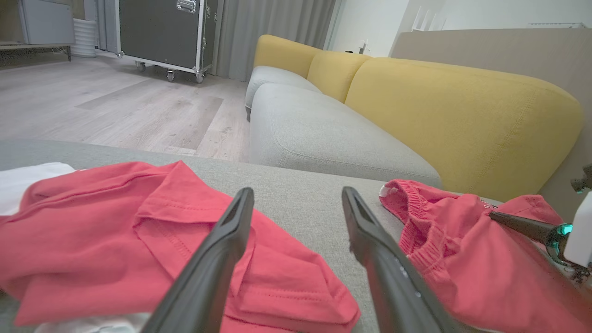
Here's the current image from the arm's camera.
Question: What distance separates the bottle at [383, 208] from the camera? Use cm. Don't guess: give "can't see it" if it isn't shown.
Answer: can't see it

